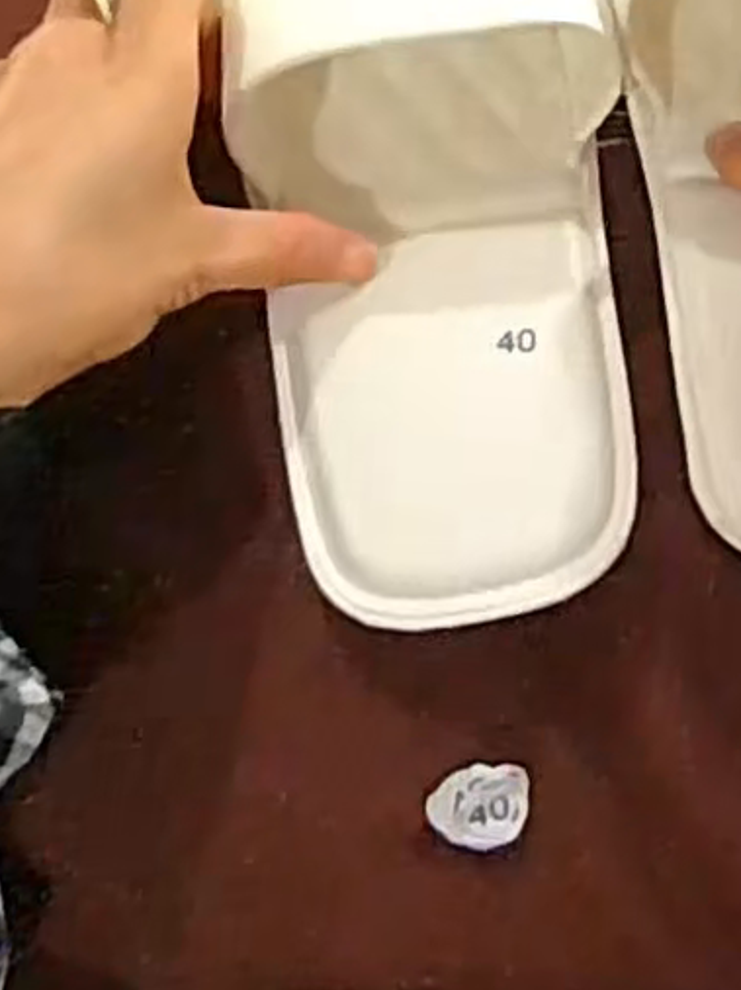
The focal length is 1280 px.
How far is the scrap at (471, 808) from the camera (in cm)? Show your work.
Opposite edges: (424, 808), (531, 808)
Actual size ≈ 2.6 cm
Size in pixels = 531 - 424 = 107 px
Depth = focal length · actual size / size in pixels = 1280 · 2.6 / 107 = 31.1 cm
